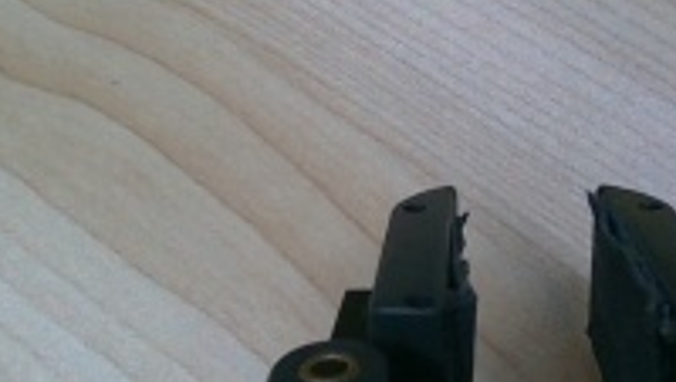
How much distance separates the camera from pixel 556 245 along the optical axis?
0.12 meters

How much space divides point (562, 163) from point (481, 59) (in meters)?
0.03

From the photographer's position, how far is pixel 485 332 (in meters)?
0.12

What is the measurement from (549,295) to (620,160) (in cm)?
2.7

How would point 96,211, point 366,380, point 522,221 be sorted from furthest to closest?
point 96,211 → point 522,221 → point 366,380

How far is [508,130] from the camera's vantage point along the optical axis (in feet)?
0.42

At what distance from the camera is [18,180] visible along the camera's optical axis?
0.491 feet

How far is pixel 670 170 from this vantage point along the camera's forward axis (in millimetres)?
118

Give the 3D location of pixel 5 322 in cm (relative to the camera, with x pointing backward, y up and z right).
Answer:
(-14.0, -2.3, -5.7)

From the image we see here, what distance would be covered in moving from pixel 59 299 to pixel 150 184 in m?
0.03

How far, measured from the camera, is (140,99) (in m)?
0.15

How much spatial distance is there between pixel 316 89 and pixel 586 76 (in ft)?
0.16

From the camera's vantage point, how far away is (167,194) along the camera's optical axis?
0.14 meters

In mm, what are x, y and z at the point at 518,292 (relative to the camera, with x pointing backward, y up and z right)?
(-119, -17, 30)

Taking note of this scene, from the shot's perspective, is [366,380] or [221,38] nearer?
[366,380]

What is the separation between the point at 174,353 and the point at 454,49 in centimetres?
7.3

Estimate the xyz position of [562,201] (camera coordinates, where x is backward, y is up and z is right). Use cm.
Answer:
(-12.2, -0.2, 3.9)

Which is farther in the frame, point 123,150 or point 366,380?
point 123,150

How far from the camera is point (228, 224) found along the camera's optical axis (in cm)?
13.6

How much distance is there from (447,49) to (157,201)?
0.06 m

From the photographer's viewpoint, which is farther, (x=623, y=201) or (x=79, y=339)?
(x=79, y=339)

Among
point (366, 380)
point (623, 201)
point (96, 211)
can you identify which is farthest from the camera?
point (96, 211)

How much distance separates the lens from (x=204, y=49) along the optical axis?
5.89 inches
